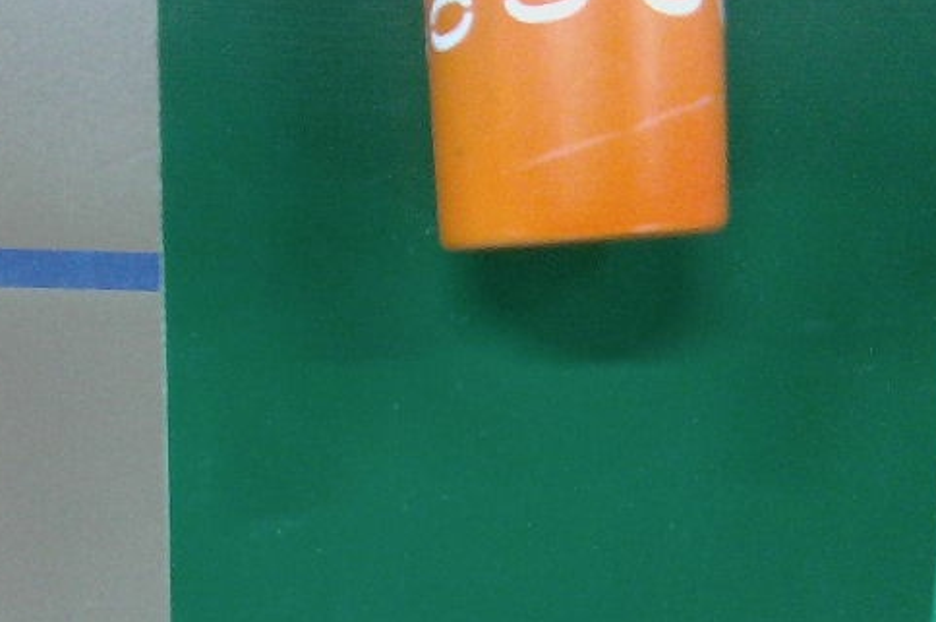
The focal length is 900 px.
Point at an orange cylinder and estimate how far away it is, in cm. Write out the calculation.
Pixel: (573, 10)
Edge pixels: (430, 74), (724, 66)
Size in pixels = √((724 − 430)² + (74 − 66)²) = 294 px
Physical size ≈ 4.4 cm
Distance from the camera = focal length × physical size / size in pixels = 900 × 4.4 / 294 = 13.5 cm
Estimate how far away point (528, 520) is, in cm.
17.2
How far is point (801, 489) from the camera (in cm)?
17.1
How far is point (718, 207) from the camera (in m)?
0.13
